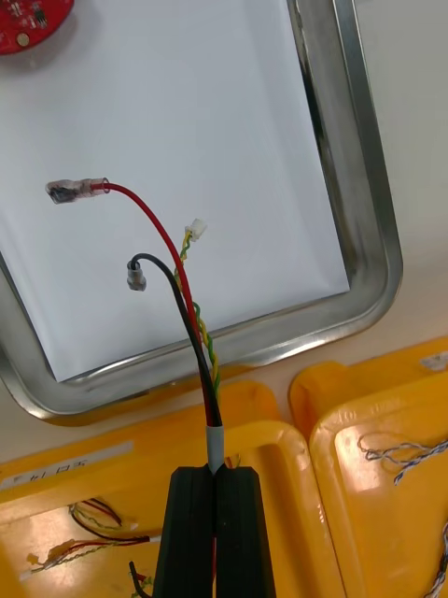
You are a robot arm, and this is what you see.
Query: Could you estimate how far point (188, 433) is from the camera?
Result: approx. 22.8 centimeters
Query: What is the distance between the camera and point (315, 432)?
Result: approx. 20.8 centimeters
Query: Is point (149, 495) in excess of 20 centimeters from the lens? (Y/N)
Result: Y
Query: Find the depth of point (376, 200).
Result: approx. 21.4 centimeters
